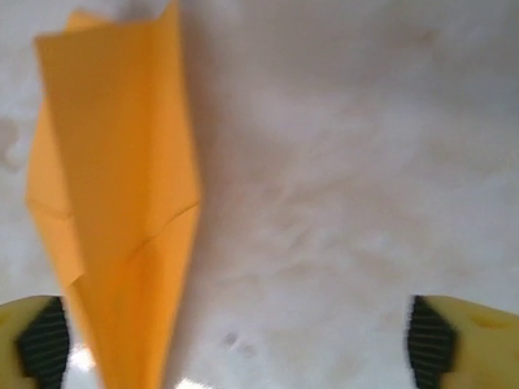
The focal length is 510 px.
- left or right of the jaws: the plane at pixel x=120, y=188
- Left
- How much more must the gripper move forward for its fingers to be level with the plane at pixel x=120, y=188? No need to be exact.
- 5 in
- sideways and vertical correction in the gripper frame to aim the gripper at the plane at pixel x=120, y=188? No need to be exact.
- 2 in to the left, 2 in down
